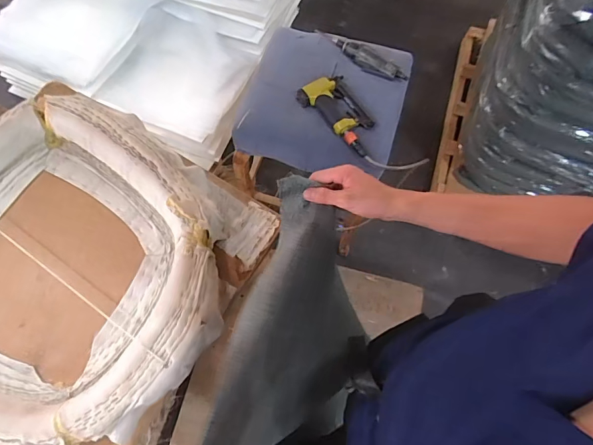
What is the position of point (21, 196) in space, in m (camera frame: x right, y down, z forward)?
(-0.517, -0.049, 0.707)

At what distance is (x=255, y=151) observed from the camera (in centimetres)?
118.2

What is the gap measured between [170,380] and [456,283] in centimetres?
143.5

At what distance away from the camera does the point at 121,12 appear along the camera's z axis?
5.837 ft

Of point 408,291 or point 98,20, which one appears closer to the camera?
point 408,291

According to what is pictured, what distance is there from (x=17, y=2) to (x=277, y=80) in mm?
1272

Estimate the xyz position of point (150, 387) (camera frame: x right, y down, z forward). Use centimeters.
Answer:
(-21.1, 23.8, 55.7)

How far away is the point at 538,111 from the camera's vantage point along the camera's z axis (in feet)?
4.118

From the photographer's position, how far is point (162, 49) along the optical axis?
5.376ft

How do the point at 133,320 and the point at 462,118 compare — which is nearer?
the point at 133,320

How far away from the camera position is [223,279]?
67.2 cm

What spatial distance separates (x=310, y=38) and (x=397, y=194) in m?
0.821

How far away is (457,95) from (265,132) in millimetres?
1217

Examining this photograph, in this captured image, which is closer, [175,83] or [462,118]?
[175,83]

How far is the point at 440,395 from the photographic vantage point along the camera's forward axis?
359mm

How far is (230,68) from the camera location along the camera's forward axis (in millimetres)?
1687

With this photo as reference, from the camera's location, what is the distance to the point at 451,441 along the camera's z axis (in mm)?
319

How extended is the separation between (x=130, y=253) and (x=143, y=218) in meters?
0.068

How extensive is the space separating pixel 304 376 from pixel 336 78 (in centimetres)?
79.5

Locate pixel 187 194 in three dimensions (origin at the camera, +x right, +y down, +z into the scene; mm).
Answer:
(-187, -48, 665)

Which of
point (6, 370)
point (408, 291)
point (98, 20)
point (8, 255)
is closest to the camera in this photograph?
point (6, 370)

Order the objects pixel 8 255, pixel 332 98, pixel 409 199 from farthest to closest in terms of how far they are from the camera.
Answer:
pixel 332 98
pixel 8 255
pixel 409 199

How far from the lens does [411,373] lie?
44.0 centimetres
